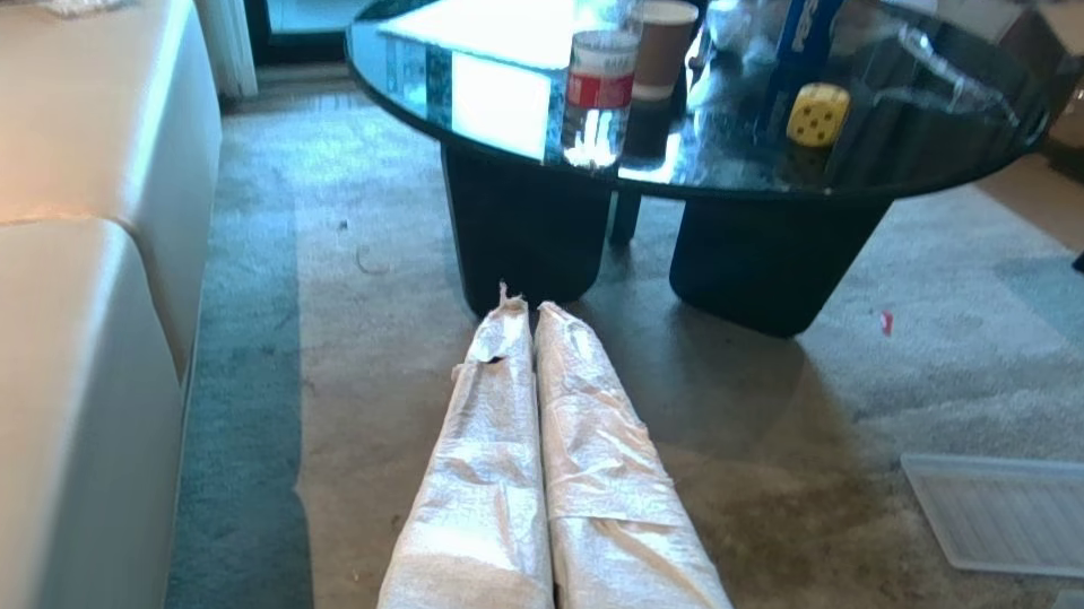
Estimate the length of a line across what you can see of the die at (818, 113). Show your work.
True size: about 6.7 cm
Opposite edges: (808, 146), (829, 83)
Size in pixels = sqrt((829 - 808)^2 + (146 - 83)^2) = 66 px
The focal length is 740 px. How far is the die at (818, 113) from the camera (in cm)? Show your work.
Depth = focal length * true size / size in pixels = 740 * 6.7 / 66 = 75.1 cm
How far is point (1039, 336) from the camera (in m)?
1.250
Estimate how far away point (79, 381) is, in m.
0.535
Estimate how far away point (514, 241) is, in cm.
114.5
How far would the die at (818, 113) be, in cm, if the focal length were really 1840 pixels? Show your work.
Depth = focal length * true size / size in pixels = 1840 * 6.7 / 66 = 186.8 cm
